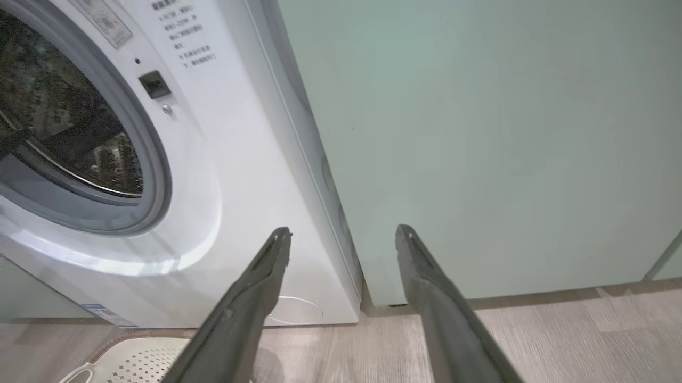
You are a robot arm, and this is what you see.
Farther one, the surface at <354, 310> or the surface at <589, 188>?
the surface at <354, 310>
Farther one, the surface at <589, 49> or the washing machine at <223, 159>?
the washing machine at <223, 159>
Farther one, the pale green cabinet at <479, 133> or the surface at <111, 352>?
the surface at <111, 352>
Give me the depth of the surface at <137, 55>.
21.6 cm
how far away is the surface at <232, 130> from the camera in this shot
23.7 cm
